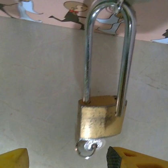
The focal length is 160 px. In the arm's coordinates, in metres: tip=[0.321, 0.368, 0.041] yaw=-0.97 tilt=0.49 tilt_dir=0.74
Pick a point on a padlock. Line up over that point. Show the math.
Padlock: pixel (99, 120)
Where the gripper would land: (70, 144)
Gap right in the picture ≈ 0.019 m
Gap up in the picture ≈ 0.020 m
Picture right, in the arm's axes = (cos(yaw), sin(yaw)) = (cos(-0.97), sin(-0.97)) = (0.565, -0.825)
Picture up, in the arm's axes = (-sin(yaw), cos(yaw)) = (0.825, 0.565)
Move = gap right × picture right + gap up × picture up = 0.019 × (0.565, -0.825) + 0.020 × (0.825, 0.565) = (0.027, -0.004) m
New position = tip + move = (0.321, 0.368) + (0.027, -0.004) = (0.348, 0.364) m
Distance to move = √(0.027² + (-0.004)²) = 0.027 m
Lined up before the move (within 0.02 m)? 0.027 ≥ 0.02, so no
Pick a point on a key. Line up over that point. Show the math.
Key: pixel (88, 147)
Where the gripper would land: (70, 144)
Gap right in the picture ≈ 0.013 m
Gap up in the picture ≈ -0.002 m
Picture right, in the arm's axes = (cos(yaw), sin(yaw)) = (cos(-0.97), sin(-0.97)) = (0.565, -0.825)
Picture up, in the arm's axes = (-sin(yaw), cos(yaw)) = (0.825, 0.565)
Move = gap right × picture right + gap up × picture up = 0.013 × (0.565, -0.825) + (-0.002) × (0.825, 0.565) = (0.006, -0.012) m
New position = tip + move = (0.321, 0.368) + (0.006, -0.012) = (0.327, 0.356) m
Distance to move = √(0.006² + (-0.012)²) = 0.013 m
Lined up before the move (within 0.02 m)? 0.013 < 0.02, so yes
